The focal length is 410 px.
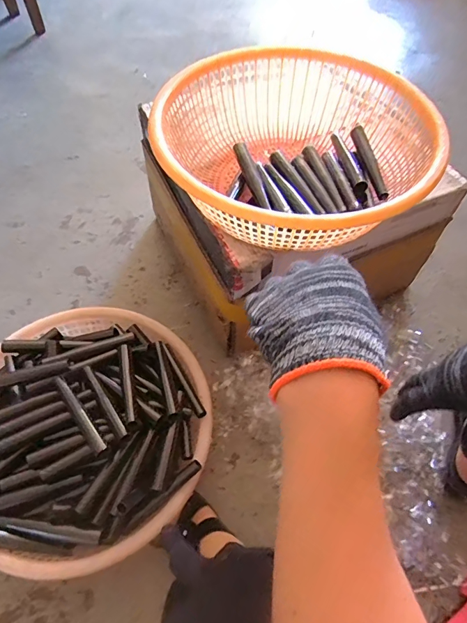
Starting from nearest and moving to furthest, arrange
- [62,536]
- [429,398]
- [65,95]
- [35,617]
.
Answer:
[429,398], [62,536], [35,617], [65,95]

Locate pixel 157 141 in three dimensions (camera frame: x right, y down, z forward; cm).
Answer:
(-10.1, -22.6, 53.9)

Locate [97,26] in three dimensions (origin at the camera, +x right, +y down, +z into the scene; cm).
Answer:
(-49.8, -104.6, 149.0)

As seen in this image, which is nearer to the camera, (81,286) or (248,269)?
(248,269)

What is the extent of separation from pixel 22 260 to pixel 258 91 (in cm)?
63.5

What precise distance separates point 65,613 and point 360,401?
0.65 metres

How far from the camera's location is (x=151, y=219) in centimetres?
100.2

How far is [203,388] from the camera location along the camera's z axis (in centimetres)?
66.9

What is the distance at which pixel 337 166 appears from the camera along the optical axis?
0.64 metres

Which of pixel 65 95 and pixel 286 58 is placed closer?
pixel 286 58

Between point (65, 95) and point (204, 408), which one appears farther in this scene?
point (65, 95)

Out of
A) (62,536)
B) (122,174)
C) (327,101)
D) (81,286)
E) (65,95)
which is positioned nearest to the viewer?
(62,536)

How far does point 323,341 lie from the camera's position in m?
0.23

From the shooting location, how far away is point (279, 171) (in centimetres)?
62.7

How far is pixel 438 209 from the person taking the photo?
683mm

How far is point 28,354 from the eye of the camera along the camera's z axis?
2.285ft

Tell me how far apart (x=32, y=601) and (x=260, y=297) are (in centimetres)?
64.2

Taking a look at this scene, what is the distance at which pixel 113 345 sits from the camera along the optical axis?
0.67 m

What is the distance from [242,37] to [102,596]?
161.3 centimetres

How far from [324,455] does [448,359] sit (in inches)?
10.69

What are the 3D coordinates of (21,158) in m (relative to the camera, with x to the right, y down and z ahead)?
(-0.576, -0.417, 1.105)

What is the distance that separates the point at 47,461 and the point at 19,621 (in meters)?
0.26

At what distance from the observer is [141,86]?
49.91 inches
